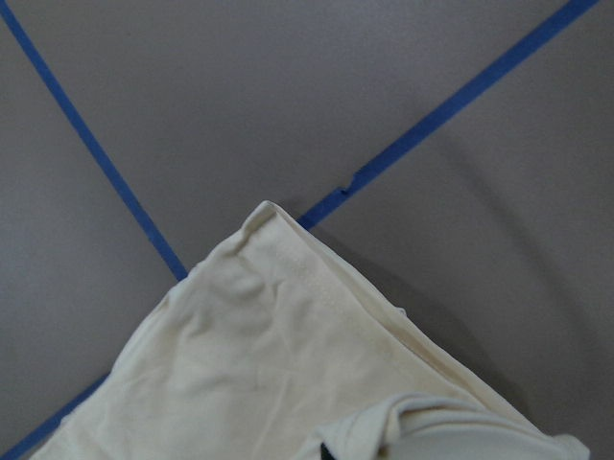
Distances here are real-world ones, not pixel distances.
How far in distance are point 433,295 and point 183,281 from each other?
0.165 metres

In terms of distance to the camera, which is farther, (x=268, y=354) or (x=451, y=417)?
(x=268, y=354)

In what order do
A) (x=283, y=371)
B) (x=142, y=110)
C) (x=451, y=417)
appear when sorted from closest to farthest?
(x=451, y=417) → (x=283, y=371) → (x=142, y=110)

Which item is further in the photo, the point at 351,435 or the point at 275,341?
the point at 275,341

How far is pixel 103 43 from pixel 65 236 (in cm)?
14.7

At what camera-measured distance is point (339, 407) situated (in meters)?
0.275

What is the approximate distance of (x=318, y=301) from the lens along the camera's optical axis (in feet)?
0.911

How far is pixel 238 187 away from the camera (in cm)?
29.6

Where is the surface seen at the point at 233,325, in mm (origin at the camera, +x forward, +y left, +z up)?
(294, 49, -64)

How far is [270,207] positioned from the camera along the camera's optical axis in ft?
0.930

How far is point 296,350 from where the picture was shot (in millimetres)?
282

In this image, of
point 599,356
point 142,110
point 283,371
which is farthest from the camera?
point 142,110

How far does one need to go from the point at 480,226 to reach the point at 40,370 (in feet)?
1.135

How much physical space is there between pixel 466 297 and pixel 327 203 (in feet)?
0.327

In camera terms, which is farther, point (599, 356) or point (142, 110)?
point (142, 110)

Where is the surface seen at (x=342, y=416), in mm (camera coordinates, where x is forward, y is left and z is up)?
(275, -22, -116)

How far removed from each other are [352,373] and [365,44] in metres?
0.201

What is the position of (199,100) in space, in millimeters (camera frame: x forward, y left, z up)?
(302, 74, 88)

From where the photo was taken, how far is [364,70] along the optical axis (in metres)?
0.269

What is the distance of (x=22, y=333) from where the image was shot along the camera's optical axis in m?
0.357

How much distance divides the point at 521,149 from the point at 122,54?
27.5 centimetres

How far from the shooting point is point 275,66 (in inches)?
11.23

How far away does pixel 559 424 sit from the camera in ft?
0.801
